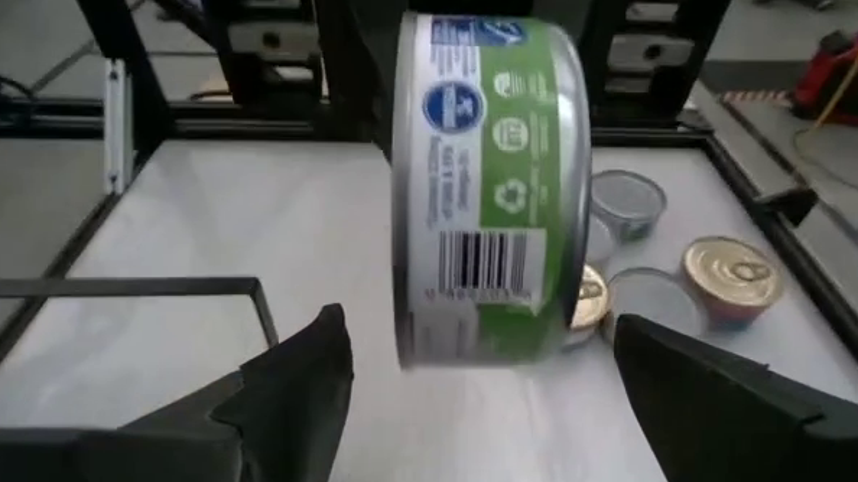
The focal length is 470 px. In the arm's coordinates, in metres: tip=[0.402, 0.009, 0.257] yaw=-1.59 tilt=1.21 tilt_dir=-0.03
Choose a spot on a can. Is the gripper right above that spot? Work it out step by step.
Can: pixel (491, 191)
Spot straight below the gripper: (492, 328)
Error right in the picture ≈ -0.004 m
Error up in the picture ≈ -0.003 m
Picture right, in the arm's axes = (cos(yaw), sin(yaw)) = (cos(-1.59), sin(-1.59)) = (-0.019, -1.000)
Picture up, in the arm's axes = (-sin(yaw), cos(yaw)) = (1.000, -0.019)
Move = error right × picture right + error up × picture up = -0.004 × (-0.019, -1.000) + (-0.003) × (1.000, -0.019) = (-0.003, 0.004) m
Target = tip + move = (0.402, 0.009) + (-0.003, 0.004) = (0.399, 0.013) m
Length of the move = √((-0.003)² + 0.004²) = 0.005 m
Lined up (within 0.02 m)? 0.005 < 0.02, so yes
